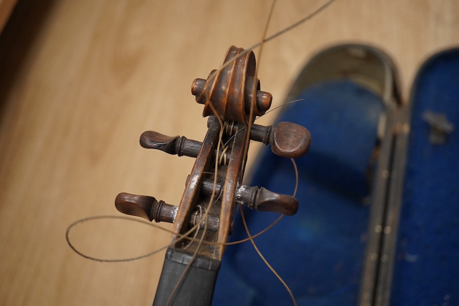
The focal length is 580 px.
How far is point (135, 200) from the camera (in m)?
0.270
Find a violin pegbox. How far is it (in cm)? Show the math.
Pixel: (228, 159)
Edges: (180, 251), (254, 55)
Apparent size = √((254 − 180)² + (251 − 55)²) = 210 px
True size ≈ 9.9 cm
Distance from the camera = focal length × true size / apparent size = 580 × 9.9 / 210 = 27.3 cm
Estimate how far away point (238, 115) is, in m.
0.266
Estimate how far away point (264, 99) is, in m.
0.262
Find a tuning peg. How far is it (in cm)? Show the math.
Pixel: (158, 210)
Edges: (115, 200), (218, 224)
Apparent size = √((218 − 115)² + (224 − 200)²) = 106 px
True size ≈ 5.0 cm
Distance from the camera = focal length × true size / apparent size = 580 × 5.0 / 106 = 27.4 cm
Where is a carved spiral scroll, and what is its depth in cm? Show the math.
Pixel: (233, 88)
Edges: (203, 116), (255, 66)
Apparent size = √((255 − 203)² + (116 − 66)²) = 72 px
True size ≈ 3.2 cm
Distance from the camera = focal length × true size / apparent size = 580 × 3.2 / 72 = 25.8 cm
